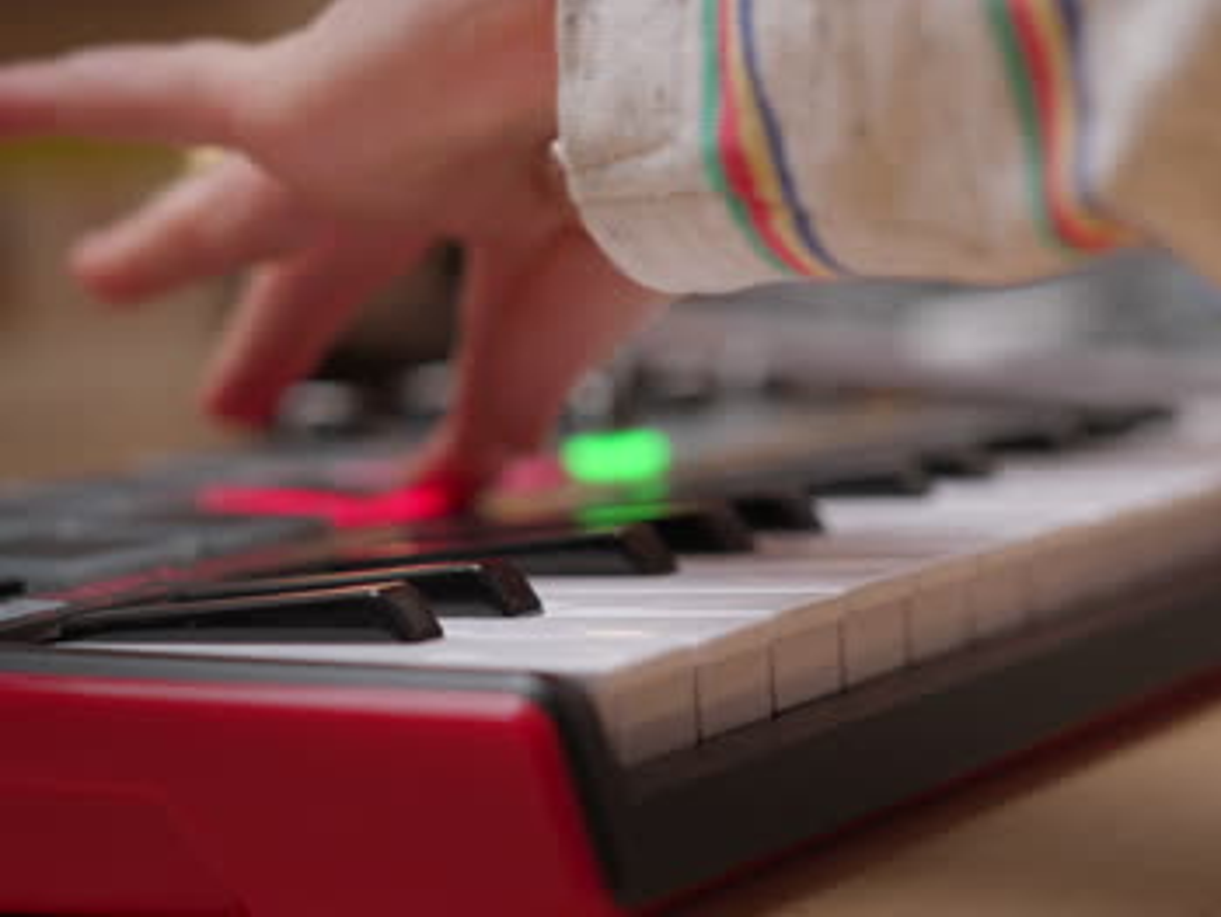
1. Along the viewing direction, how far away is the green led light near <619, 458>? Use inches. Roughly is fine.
Depth: 24 inches.
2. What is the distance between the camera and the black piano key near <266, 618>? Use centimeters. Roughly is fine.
Roughly 38 centimeters.
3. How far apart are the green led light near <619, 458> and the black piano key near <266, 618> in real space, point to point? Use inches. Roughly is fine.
The distance is about 9 inches.
